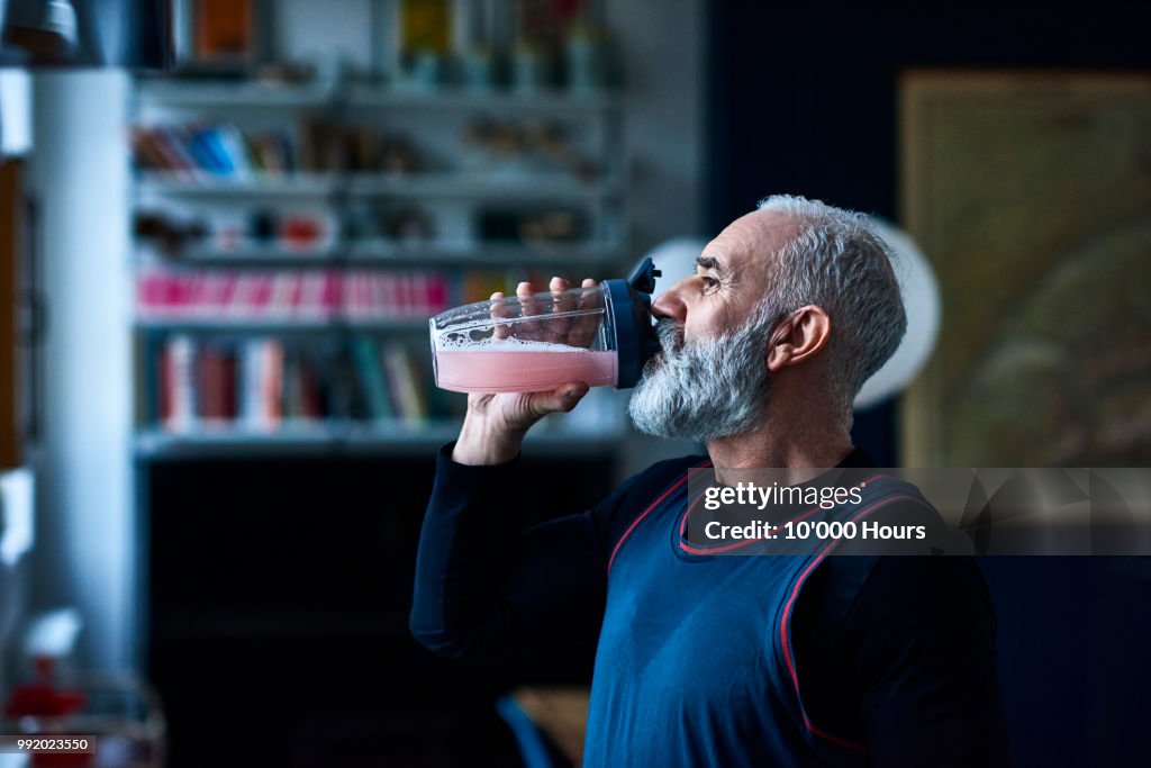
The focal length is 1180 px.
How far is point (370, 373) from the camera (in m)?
4.512
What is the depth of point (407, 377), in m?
4.512
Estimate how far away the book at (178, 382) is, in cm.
442.2
